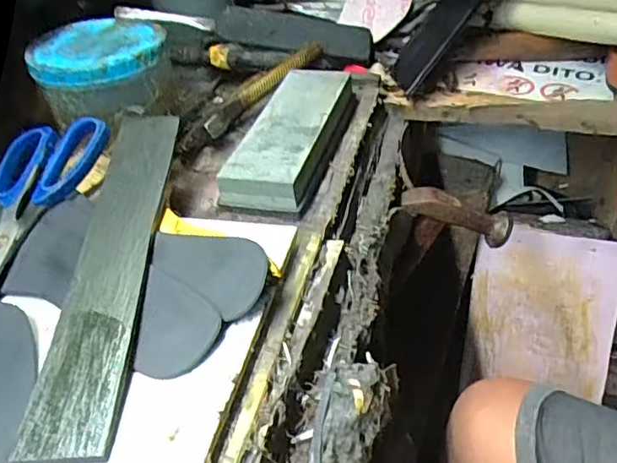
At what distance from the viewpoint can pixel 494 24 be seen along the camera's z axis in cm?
63.4

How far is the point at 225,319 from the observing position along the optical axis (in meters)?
0.33

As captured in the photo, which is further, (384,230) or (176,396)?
(384,230)

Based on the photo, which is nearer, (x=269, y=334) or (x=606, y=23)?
(x=269, y=334)

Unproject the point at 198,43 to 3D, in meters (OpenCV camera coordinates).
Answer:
(-0.113, -0.193, 0.600)

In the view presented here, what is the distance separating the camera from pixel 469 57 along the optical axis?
621 millimetres

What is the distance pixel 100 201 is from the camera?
15.80 inches

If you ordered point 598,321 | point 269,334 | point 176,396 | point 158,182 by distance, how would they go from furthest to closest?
point 598,321 → point 158,182 → point 269,334 → point 176,396

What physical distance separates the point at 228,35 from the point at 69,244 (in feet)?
0.99

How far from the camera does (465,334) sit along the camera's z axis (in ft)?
2.50

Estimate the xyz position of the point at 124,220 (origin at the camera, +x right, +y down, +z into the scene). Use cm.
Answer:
(-12.0, -0.7, 38.2)

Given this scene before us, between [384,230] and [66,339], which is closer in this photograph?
[66,339]

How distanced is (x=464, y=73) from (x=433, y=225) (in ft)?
0.61

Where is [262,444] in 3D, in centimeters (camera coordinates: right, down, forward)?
(-2.3, 10.9, 29.6)

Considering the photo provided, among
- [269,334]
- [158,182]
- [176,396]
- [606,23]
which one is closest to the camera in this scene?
[176,396]

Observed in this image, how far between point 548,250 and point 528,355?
0.14m

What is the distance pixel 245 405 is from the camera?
0.31 m

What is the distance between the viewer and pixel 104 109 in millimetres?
448

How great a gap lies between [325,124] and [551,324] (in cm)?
43.1

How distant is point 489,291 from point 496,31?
0.32 metres

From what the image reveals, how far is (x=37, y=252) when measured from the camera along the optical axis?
15.07 inches

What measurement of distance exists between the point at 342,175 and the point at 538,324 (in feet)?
1.33

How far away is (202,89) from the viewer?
580 mm
